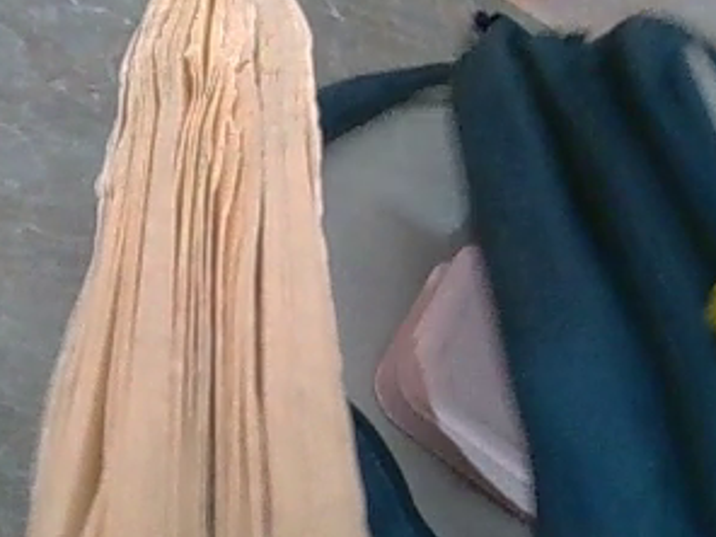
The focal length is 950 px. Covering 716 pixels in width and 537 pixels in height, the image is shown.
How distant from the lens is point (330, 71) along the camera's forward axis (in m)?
0.54

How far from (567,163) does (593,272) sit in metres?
0.05

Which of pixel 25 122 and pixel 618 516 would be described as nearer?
pixel 618 516

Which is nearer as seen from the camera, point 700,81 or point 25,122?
point 700,81

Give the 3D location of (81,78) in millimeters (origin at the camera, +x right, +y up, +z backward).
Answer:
(-130, 89, -437)

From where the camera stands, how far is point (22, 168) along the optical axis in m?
0.40

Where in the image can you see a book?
(201, 397)

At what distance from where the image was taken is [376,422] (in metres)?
0.41

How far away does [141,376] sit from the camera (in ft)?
0.25

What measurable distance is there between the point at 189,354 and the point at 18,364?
0.993 feet

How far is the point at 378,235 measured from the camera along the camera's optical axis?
481 mm

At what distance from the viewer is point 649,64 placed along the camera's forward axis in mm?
377

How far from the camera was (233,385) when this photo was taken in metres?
0.08

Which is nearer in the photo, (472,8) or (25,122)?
(25,122)

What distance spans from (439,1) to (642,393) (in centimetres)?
35.3

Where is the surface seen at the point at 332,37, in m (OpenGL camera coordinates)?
(-0.016, 0.130, -0.548)

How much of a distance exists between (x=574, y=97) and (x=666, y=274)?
0.264 ft

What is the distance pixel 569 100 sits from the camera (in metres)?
0.38
